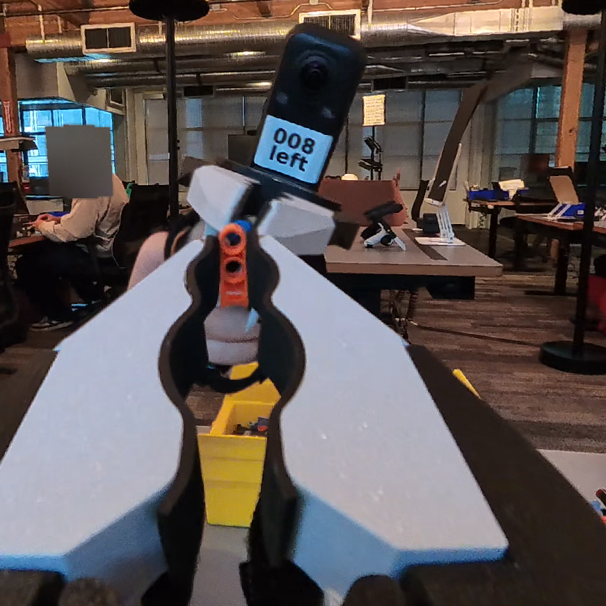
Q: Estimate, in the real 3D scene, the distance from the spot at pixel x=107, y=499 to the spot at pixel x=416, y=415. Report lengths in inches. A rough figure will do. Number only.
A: 2
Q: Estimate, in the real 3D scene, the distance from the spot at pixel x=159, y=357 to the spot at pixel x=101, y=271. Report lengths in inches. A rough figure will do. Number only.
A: 144
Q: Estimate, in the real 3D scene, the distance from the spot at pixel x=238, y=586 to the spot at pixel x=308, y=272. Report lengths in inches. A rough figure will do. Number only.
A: 17
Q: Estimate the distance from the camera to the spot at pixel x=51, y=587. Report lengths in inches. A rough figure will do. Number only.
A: 2
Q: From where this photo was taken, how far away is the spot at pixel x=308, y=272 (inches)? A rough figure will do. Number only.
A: 5
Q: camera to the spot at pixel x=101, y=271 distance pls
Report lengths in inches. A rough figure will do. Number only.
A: 138
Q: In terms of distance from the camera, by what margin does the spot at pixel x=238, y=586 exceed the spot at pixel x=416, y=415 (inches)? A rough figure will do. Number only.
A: 15
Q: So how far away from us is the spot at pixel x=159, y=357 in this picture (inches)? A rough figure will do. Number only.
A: 4
